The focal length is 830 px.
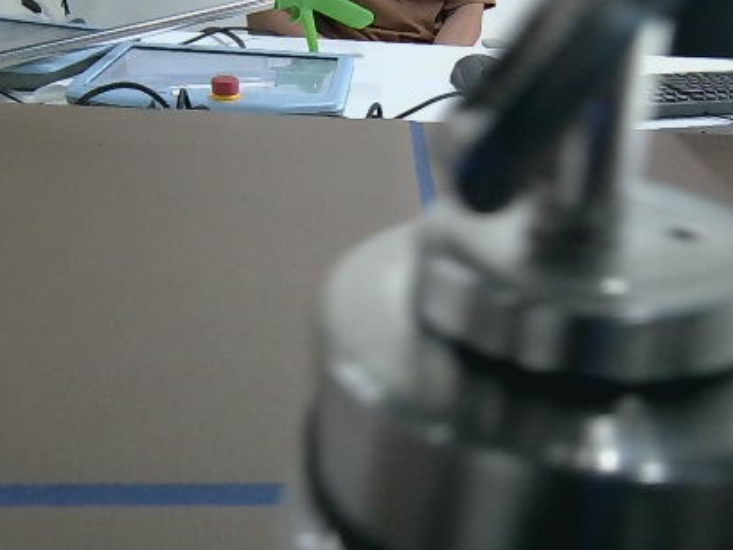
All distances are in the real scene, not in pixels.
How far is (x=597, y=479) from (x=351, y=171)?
15.92 inches

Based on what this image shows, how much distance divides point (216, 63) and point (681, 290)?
35.77 inches

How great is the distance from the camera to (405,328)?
201 mm

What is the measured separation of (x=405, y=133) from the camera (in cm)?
61.1

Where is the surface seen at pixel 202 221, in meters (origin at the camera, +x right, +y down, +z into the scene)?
(-0.091, -0.030, 0.469)

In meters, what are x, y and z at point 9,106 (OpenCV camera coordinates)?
(-0.255, -0.121, 0.613)

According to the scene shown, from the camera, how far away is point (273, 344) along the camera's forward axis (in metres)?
0.366

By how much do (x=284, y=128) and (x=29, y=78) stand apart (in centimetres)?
47.7

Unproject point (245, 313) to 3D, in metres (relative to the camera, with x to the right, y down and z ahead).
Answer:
(-0.055, 0.018, 0.387)

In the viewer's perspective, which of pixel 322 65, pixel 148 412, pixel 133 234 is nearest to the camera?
pixel 148 412

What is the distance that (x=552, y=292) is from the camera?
0.169 meters

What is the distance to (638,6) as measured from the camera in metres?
0.155

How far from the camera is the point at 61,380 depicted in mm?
339

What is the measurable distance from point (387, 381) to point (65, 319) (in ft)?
0.778

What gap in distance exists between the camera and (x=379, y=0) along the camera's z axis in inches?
64.51

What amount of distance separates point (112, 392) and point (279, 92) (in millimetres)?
640

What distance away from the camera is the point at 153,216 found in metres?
0.471

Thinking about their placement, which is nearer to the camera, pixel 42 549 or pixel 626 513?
pixel 626 513

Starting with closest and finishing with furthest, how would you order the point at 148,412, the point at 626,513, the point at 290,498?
the point at 626,513, the point at 290,498, the point at 148,412

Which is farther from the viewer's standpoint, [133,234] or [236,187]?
[236,187]

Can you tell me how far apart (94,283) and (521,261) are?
0.923ft

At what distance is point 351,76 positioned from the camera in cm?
99.6

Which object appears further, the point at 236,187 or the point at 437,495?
the point at 236,187
